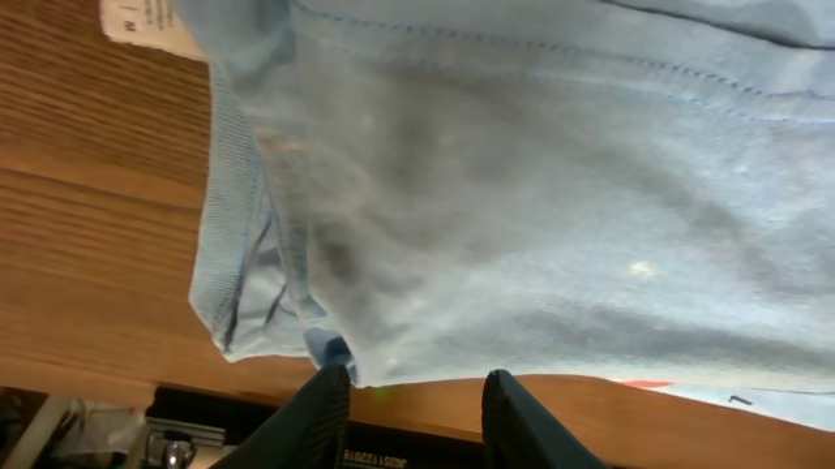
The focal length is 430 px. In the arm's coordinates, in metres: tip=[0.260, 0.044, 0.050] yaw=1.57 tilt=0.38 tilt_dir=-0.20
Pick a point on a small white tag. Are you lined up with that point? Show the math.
Small white tag: at (140, 21)
Where the gripper would land: (430, 219)
Error right in the picture ≈ -0.070 m
Error up in the picture ≈ 0.055 m
Picture right, in the arm's axes = (cos(yaw), sin(yaw)) = (cos(1.57), sin(1.57)) = (0.001, 1.000)
Picture up, in the arm's axes = (-sin(yaw), cos(yaw)) = (-1.000, 0.001)
Move = error right × picture right + error up × picture up = -0.070 × (0.001, 1.000) + 0.055 × (-1.000, 0.001) = (-0.055, -0.070) m
New position = tip + move = (0.260, 0.044) + (-0.055, -0.070) = (0.205, -0.026) m
Length of the move = √((-0.055)² + (-0.070)²) = 0.089 m
Lined up (within 0.02 m)? 0.089 ≥ 0.02, so no
